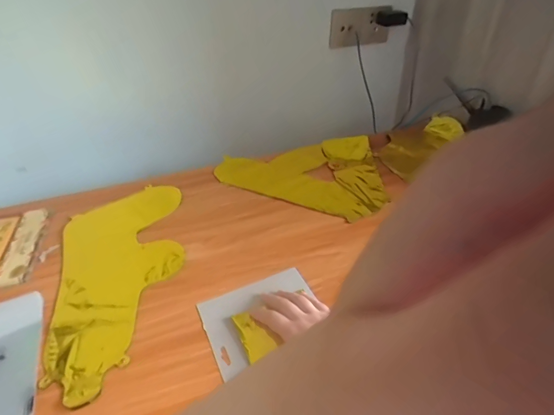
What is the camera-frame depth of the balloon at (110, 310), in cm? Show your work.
Edge pixels: (123, 198), (89, 402)
Physical span across the line of sight ≈ 33.6 cm
Apparent span = √((123 − 89)² + (402 − 198)²) = 207 px
Focal length ≈ 360 px
Depth = focal length × physical span / apparent span = 360 × 33.6 / 207 = 58.4 cm
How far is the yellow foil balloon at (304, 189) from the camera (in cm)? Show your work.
Edge pixels: (216, 177), (372, 152)
Physical span across the line of sight ≈ 35.4 cm
Apparent span = √((372 − 216)² + (177 − 152)²) = 158 px
Depth = focal length × physical span / apparent span = 360 × 35.4 / 158 = 80.7 cm
